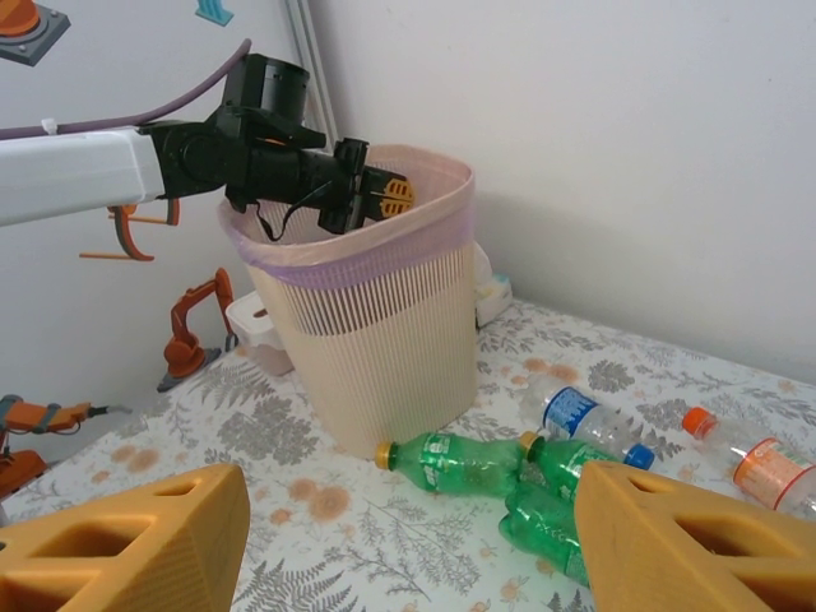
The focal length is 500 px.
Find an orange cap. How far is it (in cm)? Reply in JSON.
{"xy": [698, 415], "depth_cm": 52.6}
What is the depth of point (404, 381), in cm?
54.5
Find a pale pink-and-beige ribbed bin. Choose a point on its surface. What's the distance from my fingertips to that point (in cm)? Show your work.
Where the fingertips would meet: pixel (412, 488), depth: about 9.4 cm
Pale pink-and-beige ribbed bin: pixel (370, 305), depth: about 47.5 cm
Forward = object depth - fingertip depth = 47.5 - 9.4 = 38.1 cm
Right of the fingertips: about -3.7 cm
Down from the fingertips: about -3.4 cm
Straight-line distance = sqrt(forward^2 + right^2 + down^2) = sqrt(38.1^2 + (-3.7)^2 + (-3.4)^2) = 38.4 cm
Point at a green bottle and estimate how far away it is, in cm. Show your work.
Pixel: (451, 464)
Edge pixels: (375, 456), (520, 470)
Span in pixels = sqrt((520 - 375)^2 + (470 - 456)^2) = 146 px
Actual span: about 15.7 cm
Depth = focal length * actual span / span in pixels = 500 * 15.7 / 146 = 53.8 cm
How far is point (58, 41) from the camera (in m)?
0.63
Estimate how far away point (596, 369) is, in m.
0.67
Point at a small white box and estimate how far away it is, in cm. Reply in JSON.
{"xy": [250, 321], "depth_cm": 75.7}
